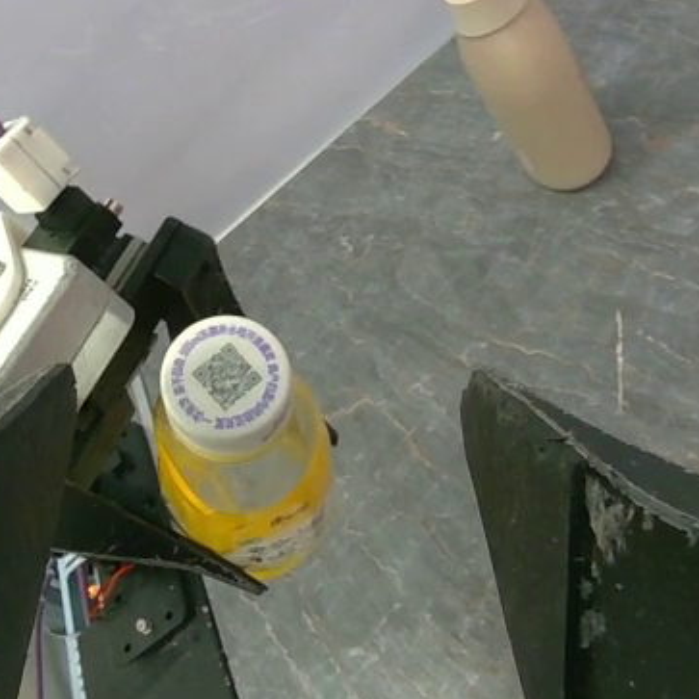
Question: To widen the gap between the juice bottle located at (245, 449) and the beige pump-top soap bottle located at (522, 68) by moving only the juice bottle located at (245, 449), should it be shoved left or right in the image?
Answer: Left.

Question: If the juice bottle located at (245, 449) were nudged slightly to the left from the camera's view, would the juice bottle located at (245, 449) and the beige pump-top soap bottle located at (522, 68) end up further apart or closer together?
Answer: Further apart.

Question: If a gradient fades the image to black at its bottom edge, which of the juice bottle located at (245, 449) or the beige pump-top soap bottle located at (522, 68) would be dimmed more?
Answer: The juice bottle.

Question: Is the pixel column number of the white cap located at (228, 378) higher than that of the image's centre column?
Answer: No.

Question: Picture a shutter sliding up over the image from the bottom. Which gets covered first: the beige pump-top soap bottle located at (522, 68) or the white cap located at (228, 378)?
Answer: The white cap.

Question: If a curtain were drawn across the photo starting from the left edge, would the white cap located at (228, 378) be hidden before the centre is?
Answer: Yes.

